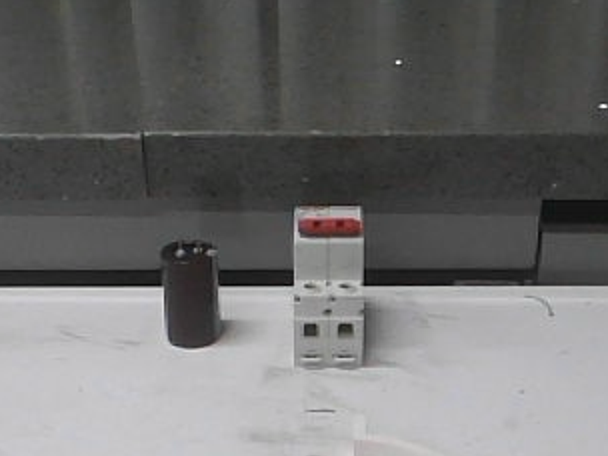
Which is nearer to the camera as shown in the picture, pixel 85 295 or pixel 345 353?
pixel 345 353

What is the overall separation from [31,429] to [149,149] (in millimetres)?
176

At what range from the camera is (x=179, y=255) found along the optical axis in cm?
51.2

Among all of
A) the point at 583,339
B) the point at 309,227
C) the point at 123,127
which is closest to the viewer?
the point at 309,227

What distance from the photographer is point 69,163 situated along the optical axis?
560 mm

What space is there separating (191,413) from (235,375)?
40 millimetres

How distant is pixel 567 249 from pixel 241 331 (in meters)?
0.20

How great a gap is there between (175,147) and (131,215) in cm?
5.7

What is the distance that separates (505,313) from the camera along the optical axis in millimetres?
558

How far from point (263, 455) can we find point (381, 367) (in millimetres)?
94

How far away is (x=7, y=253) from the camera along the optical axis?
59.7 centimetres

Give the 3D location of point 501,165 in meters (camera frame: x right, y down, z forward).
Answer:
(0.110, -0.035, 0.554)

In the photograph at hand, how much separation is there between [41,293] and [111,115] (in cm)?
11.5

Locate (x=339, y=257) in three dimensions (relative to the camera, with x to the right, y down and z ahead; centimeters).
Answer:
(1.8, 1.5, 49.5)

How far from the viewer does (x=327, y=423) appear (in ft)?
1.51

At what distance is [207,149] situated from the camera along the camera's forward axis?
55.6 cm

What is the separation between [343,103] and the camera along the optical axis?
0.61m

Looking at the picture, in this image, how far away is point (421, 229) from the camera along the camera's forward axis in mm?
587

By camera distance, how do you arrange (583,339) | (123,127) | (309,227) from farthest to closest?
(123,127)
(583,339)
(309,227)

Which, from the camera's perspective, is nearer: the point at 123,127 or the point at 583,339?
the point at 583,339

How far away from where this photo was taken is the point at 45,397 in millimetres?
483

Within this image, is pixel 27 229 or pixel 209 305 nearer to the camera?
pixel 209 305

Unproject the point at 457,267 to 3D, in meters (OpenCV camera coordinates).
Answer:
(0.093, 0.024, 0.598)
